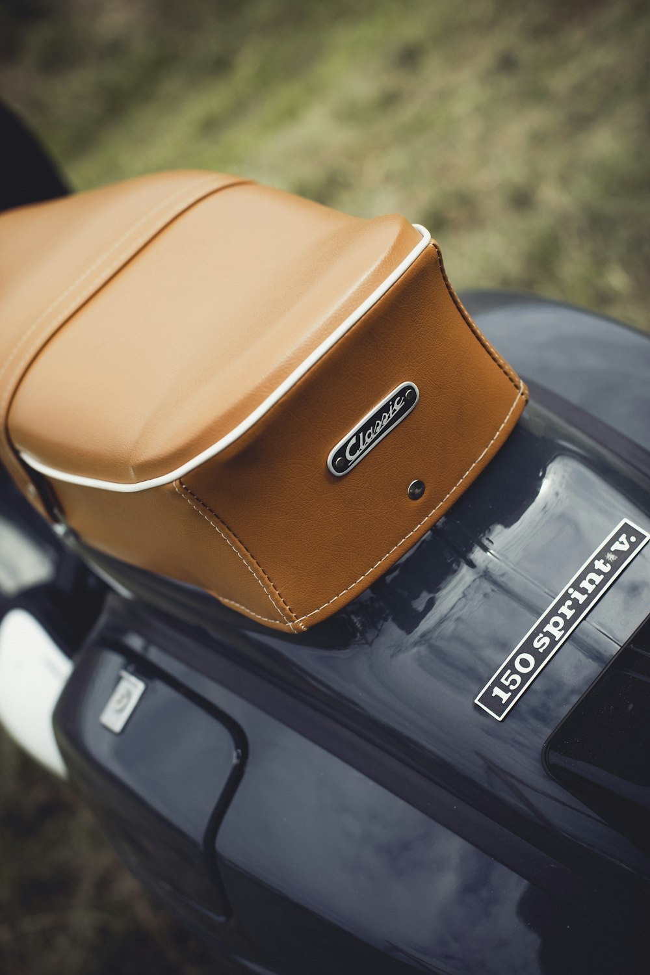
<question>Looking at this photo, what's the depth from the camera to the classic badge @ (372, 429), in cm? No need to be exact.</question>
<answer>~51 cm.</answer>
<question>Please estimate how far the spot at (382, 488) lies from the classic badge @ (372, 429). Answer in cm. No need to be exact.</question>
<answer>~3 cm.</answer>
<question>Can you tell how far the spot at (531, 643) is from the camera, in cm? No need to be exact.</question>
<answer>~52 cm.</answer>
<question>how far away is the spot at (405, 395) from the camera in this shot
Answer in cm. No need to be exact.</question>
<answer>~52 cm.</answer>
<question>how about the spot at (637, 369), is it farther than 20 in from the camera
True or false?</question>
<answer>True.</answer>
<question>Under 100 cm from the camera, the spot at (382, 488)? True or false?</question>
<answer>True.</answer>
